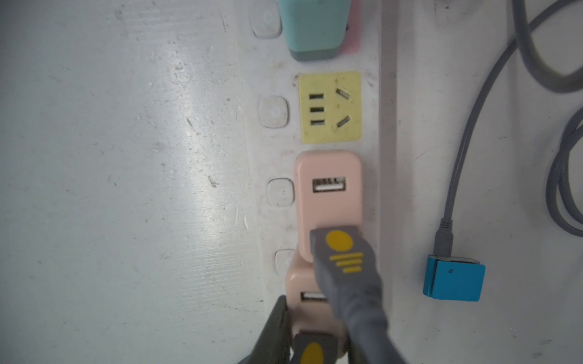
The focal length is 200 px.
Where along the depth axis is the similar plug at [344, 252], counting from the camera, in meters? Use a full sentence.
The similar plug at [344, 252] appears at a camera distance of 0.066 m.
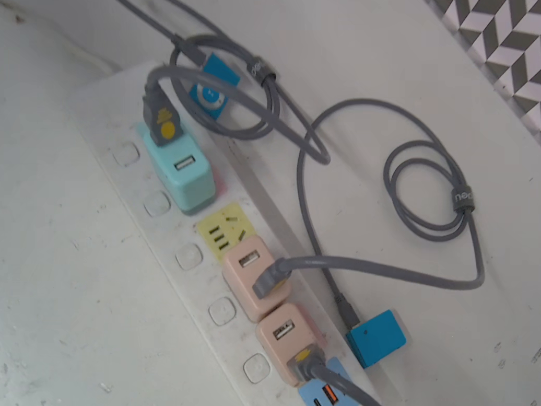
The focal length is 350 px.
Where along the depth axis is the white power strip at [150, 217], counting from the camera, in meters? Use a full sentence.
The white power strip at [150, 217] appears at a camera distance of 0.250 m.
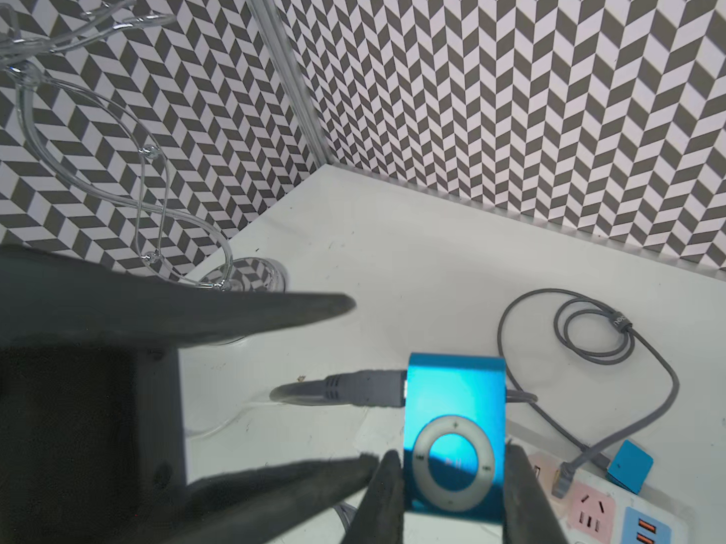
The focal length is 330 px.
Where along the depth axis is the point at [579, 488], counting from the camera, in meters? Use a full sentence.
The point at [579, 488] appears at a camera distance of 0.264 m.
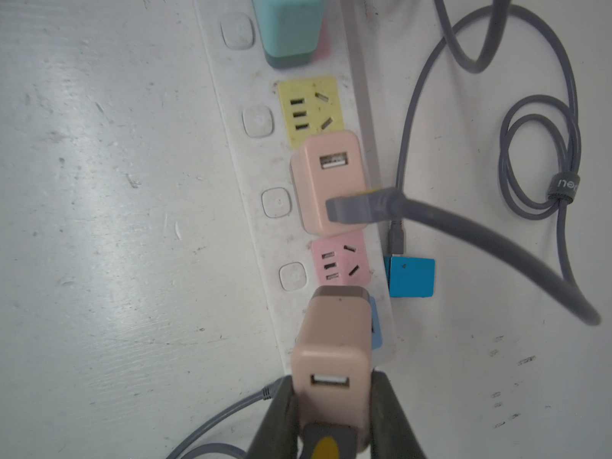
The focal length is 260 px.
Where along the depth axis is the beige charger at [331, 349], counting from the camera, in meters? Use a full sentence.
The beige charger at [331, 349] appears at a camera distance of 0.071 m.
